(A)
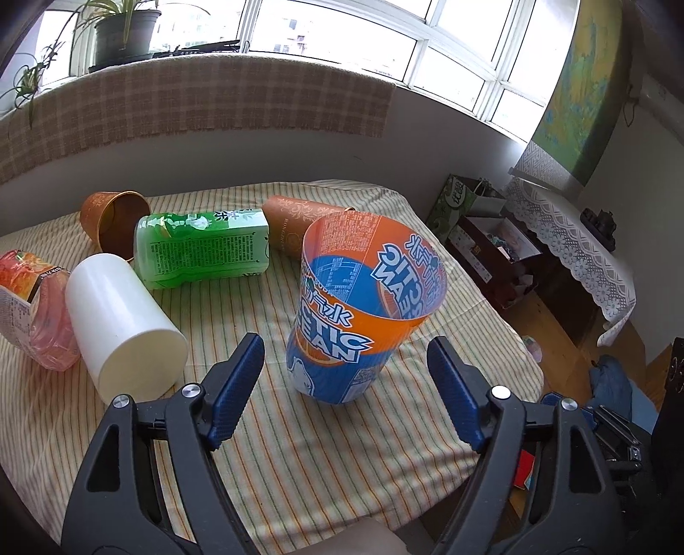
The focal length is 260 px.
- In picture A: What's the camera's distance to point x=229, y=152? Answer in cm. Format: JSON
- {"estimate_cm": 38.8}
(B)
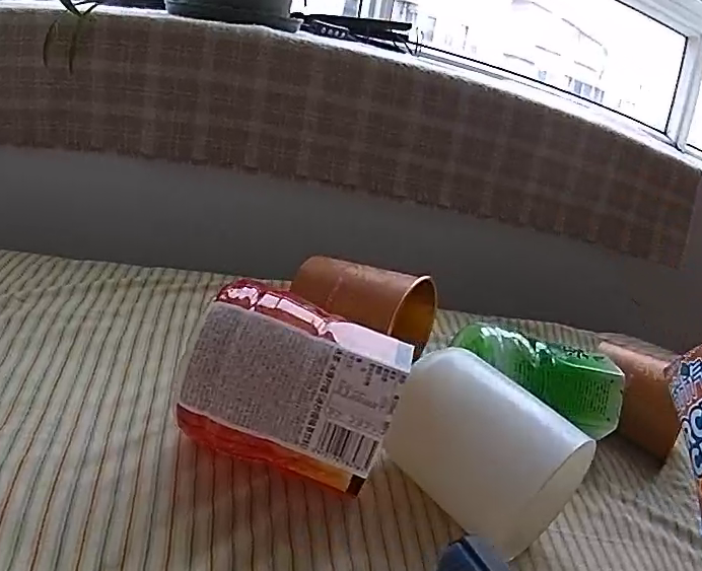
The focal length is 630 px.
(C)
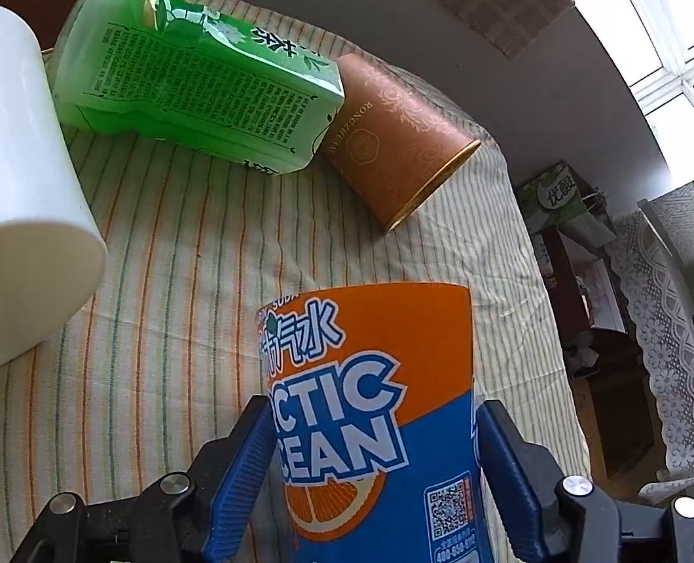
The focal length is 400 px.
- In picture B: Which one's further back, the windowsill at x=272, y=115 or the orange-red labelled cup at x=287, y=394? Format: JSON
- {"estimate": "windowsill"}
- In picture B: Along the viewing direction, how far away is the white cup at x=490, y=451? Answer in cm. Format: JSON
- {"estimate_cm": 26.7}
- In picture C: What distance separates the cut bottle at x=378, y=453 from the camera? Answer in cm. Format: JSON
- {"estimate_cm": 8.5}
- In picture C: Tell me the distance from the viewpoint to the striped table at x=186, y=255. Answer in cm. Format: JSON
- {"estimate_cm": 14.7}
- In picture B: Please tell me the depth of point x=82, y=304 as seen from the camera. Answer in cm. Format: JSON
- {"estimate_cm": 38.7}
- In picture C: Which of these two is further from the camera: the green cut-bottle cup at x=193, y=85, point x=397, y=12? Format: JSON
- {"estimate": "point x=397, y=12"}
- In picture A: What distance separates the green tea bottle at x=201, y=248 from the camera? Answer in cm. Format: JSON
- {"estimate_cm": 18.6}
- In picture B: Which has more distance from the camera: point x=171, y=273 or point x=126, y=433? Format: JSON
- {"estimate": "point x=171, y=273"}
